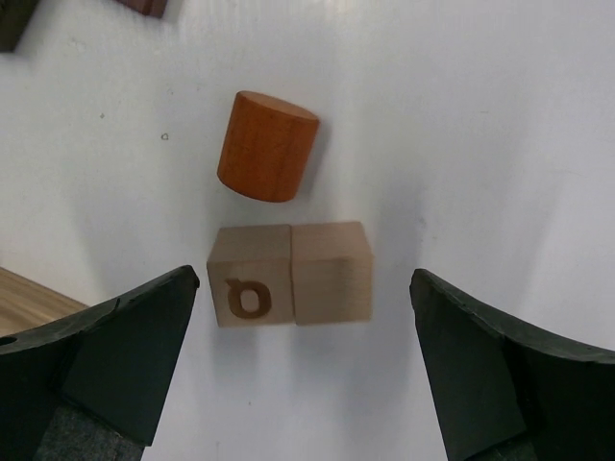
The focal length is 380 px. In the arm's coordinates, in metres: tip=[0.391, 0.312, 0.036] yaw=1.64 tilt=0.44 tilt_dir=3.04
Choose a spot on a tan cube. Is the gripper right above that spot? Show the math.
Tan cube: at (332, 254)
Where the gripper would land: (301, 275)
Offset right in the picture ≈ 0.011 m
Offset up in the picture ≈ 0.013 m
Picture right, in the arm's axes = (cos(yaw), sin(yaw)) = (cos(1.64), sin(1.64)) = (-0.069, 0.998)
Picture up, in the arm's axes = (-sin(yaw), cos(yaw)) = (-0.998, -0.069)
Move = offset right × picture right + offset up × picture up = 0.011 × (-0.069, 0.998) + 0.013 × (-0.998, -0.069) = (-0.014, 0.010) m
Goal = tip + move = (0.391, 0.312) + (-0.014, 0.010) = (0.377, 0.322) m
Length of the move = √((-0.014)² + 0.010²) = 0.017 m
Lined up (within 0.02 m)? 0.017 < 0.02, so yes
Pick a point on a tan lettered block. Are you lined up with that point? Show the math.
Tan lettered block: at (248, 263)
Where the gripper would land: (301, 275)
Offset right in the picture ≈ -0.019 m
Offset up in the picture ≈ 0.012 m
Picture right, in the arm's axes = (cos(yaw), sin(yaw)) = (cos(1.64), sin(1.64)) = (-0.069, 0.998)
Picture up, in the arm's axes = (-sin(yaw), cos(yaw)) = (-0.998, -0.069)
Move = offset right × picture right + offset up × picture up = -0.019 × (-0.069, 0.998) + 0.012 × (-0.998, -0.069) = (-0.011, -0.020) m
Goal = tip + move = (0.391, 0.312) + (-0.011, -0.020) = (0.380, 0.292) m
Length of the move = √((-0.011)² + (-0.020)²) = 0.023 m
Lined up (within 0.02 m)? 0.023 ≥ 0.02, so no
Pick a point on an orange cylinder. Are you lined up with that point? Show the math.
Orange cylinder: at (272, 132)
Where the gripper would land: (301, 275)
Offset right in the picture ≈ -0.008 m
Offset up in the picture ≈ 0.058 m
Picture right, in the arm's axes = (cos(yaw), sin(yaw)) = (cos(1.64), sin(1.64)) = (-0.069, 0.998)
Picture up, in the arm's axes = (-sin(yaw), cos(yaw)) = (-0.998, -0.069)
Move = offset right × picture right + offset up × picture up = -0.008 × (-0.069, 0.998) + 0.058 × (-0.998, -0.069) = (-0.057, -0.012) m
Goal = tip + move = (0.391, 0.312) + (-0.057, -0.012) = (0.334, 0.300) m
Length of the move = √((-0.057)² + (-0.012)²) = 0.058 m
Lined up (within 0.02 m)? 0.058 ≥ 0.02, so no
